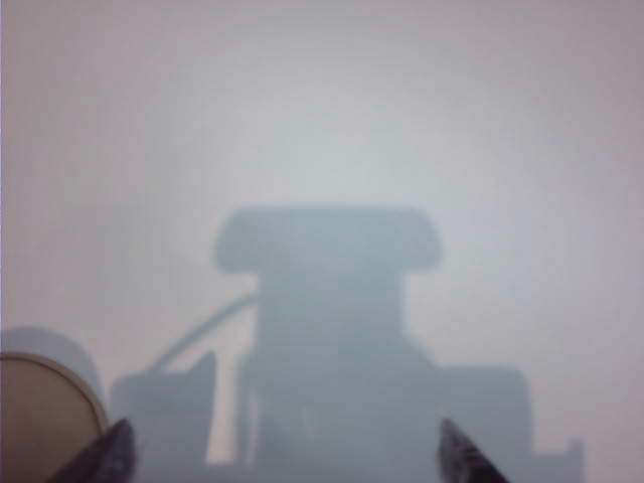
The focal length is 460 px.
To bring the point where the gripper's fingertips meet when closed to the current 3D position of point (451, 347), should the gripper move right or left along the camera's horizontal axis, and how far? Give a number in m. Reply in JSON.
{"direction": "right", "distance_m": 0.056}

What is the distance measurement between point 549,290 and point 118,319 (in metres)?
0.166

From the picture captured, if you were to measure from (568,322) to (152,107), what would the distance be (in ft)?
0.614

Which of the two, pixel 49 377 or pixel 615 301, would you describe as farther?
pixel 615 301

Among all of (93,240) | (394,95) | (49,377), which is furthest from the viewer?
(394,95)

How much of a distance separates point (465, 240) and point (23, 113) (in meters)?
0.185

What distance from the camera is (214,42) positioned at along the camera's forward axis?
7.73 inches

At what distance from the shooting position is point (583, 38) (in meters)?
0.207

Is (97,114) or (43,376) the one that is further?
(97,114)

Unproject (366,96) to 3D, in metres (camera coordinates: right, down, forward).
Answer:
(0.017, -0.061, 0.195)

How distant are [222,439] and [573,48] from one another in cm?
21.9

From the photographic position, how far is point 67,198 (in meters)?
0.179

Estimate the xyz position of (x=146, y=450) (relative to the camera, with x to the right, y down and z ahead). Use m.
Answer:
(-0.064, 0.074, 0.161)

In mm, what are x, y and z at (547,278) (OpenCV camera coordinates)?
(87, 15, 183)

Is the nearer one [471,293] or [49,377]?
[49,377]

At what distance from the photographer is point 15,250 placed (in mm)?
173

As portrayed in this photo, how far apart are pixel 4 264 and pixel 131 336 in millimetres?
56

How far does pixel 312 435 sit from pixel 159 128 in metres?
0.133

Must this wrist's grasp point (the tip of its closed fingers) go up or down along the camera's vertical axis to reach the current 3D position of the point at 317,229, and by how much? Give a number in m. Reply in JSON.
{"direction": "up", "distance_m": 0.041}

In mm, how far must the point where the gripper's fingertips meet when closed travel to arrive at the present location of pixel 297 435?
77

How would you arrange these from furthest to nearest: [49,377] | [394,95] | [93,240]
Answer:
[394,95] → [93,240] → [49,377]

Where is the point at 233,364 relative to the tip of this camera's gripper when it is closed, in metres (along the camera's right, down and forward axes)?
(-0.026, 0.009, 0.073)

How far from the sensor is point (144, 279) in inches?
6.84

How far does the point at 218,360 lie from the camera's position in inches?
6.65

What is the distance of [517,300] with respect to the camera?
0.591 ft

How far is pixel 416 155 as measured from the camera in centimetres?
19.1

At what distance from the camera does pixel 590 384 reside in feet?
0.573
